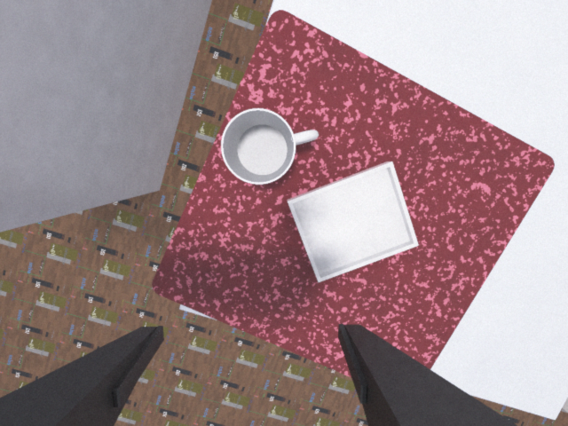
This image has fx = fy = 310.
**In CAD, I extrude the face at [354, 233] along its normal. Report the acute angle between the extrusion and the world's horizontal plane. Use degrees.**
90

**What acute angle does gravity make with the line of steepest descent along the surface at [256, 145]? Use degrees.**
90

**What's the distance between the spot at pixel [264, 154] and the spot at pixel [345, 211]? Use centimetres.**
13.1

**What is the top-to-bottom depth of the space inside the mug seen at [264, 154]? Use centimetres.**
9.5

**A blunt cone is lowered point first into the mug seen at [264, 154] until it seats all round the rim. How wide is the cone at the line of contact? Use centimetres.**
7.1

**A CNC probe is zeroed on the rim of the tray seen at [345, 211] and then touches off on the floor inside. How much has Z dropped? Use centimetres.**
1.3

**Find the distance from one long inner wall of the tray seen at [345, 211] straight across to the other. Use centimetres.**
10.8

